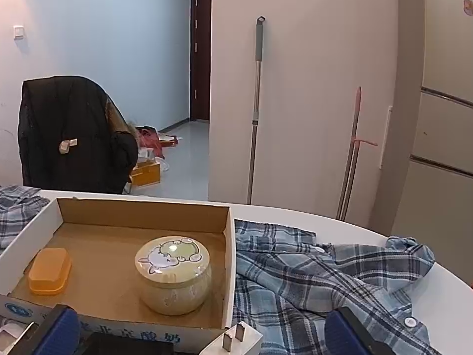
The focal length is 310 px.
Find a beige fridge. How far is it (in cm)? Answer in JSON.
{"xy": [453, 152], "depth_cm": 78.0}
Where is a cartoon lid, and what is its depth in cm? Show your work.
Position in the image: (166, 260)
Edges: (135, 260), (209, 260)
Size in pixels = 209 - 135 = 74 px
True size ~ 6.7 cm
Depth = focal length * true size / size in pixels = 310 * 6.7 / 74 = 28.1 cm
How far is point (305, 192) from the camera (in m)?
1.556
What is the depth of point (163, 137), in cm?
325.4
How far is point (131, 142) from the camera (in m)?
1.443
